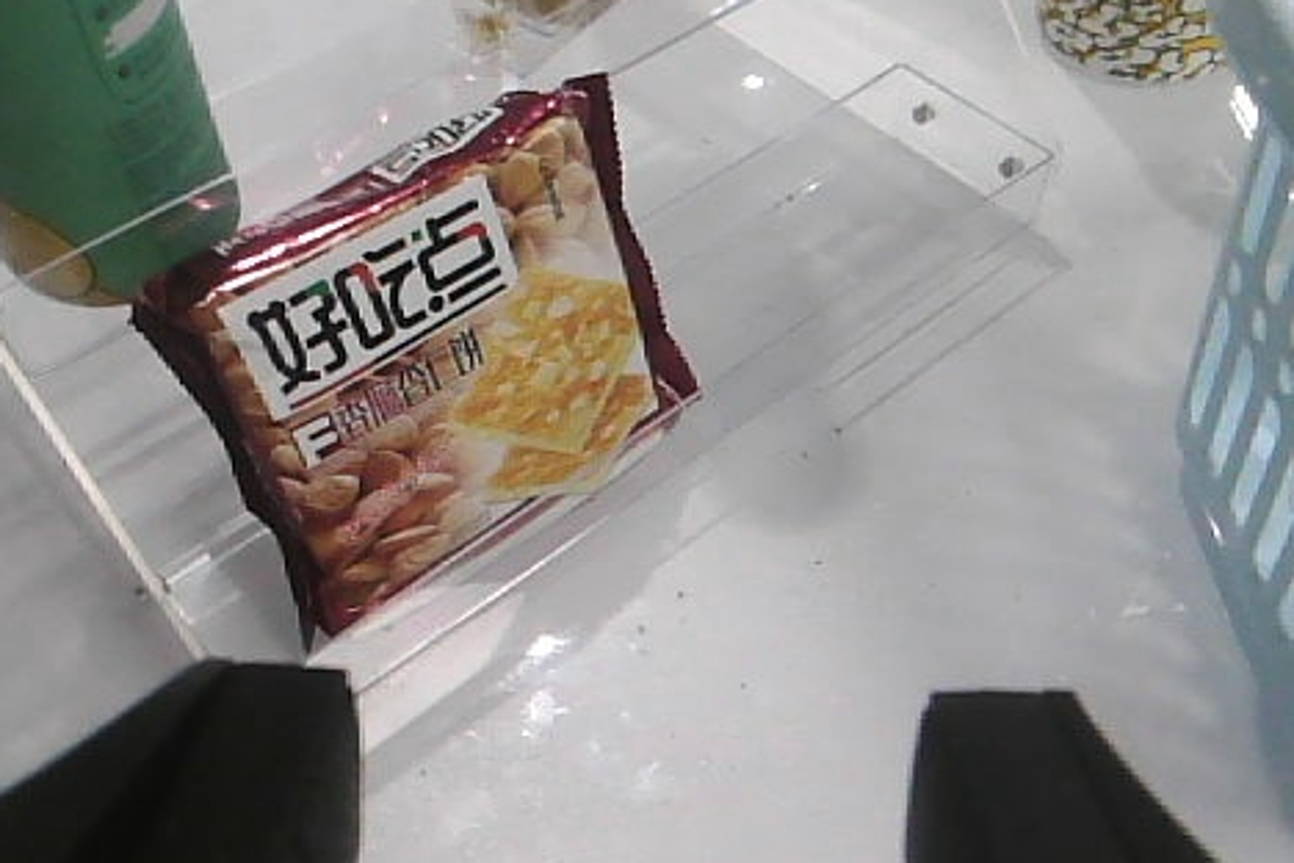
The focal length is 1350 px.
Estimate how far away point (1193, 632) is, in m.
0.41
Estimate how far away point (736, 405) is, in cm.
47.1
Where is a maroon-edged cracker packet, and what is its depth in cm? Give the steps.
Pixel: (421, 358)
Edges: (234, 460), (639, 244)
Size in the image = √((639 − 234)² + (460 − 244)²) = 459 px
Physical size ≈ 13.6 cm
Depth = focal length × physical size ÷ size in the image = 1350 × 13.6 ÷ 459 = 40.0 cm
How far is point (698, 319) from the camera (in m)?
0.50
